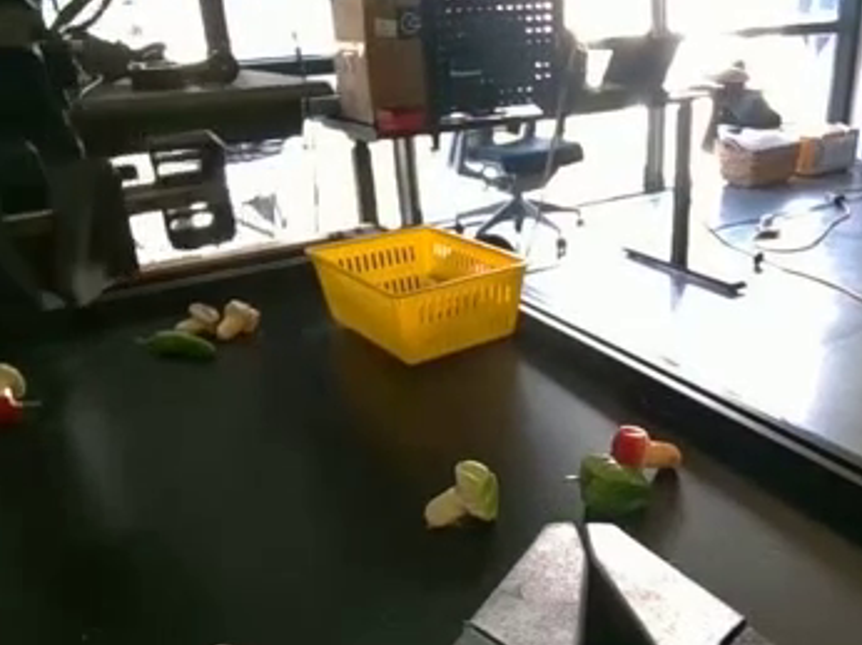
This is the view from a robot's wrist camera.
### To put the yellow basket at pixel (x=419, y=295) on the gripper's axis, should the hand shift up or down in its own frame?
down

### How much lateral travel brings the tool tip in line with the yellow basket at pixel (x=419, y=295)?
left: 7.6 cm

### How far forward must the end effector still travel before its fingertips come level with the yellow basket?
43.4 cm

